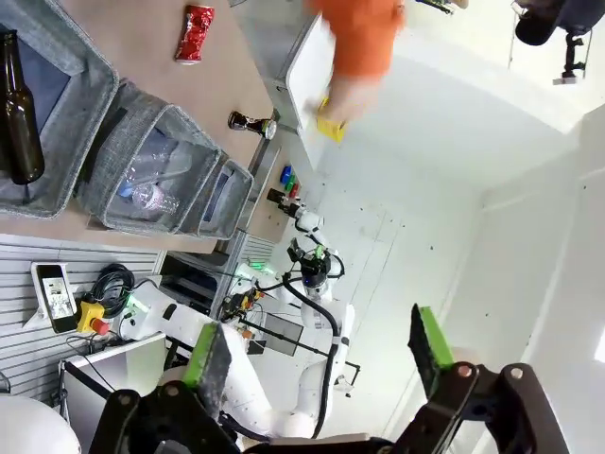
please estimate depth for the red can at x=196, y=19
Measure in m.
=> 0.547
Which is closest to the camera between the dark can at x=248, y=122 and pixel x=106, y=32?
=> pixel x=106, y=32
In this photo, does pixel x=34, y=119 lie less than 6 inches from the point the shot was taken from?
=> no
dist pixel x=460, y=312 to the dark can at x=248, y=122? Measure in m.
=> 2.975
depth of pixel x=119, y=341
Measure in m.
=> 0.963
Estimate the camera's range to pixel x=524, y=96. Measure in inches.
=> 71.5
